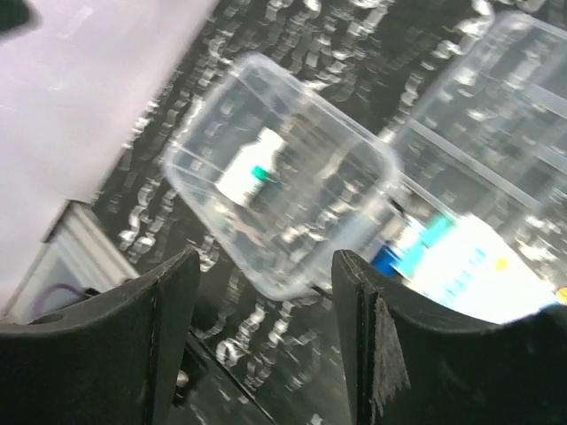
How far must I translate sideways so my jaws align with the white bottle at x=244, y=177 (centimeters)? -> 3.6 left
